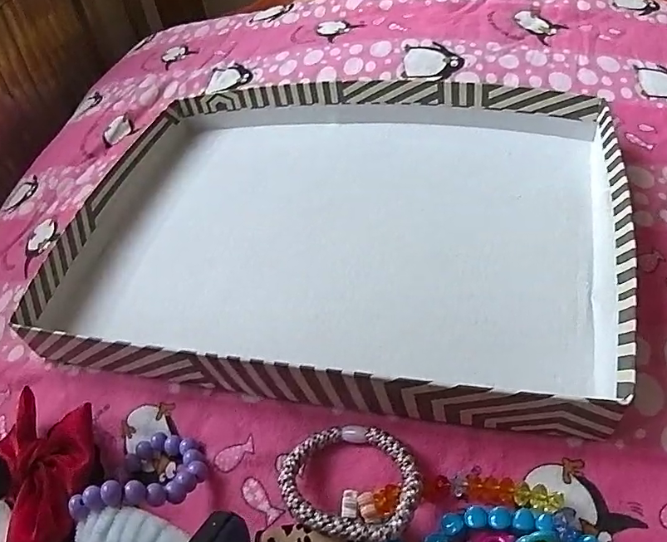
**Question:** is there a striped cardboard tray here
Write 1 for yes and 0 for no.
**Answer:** 1

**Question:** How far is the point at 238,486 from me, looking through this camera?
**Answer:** about 21 cm

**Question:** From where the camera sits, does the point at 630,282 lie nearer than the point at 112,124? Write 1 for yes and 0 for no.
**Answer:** 1

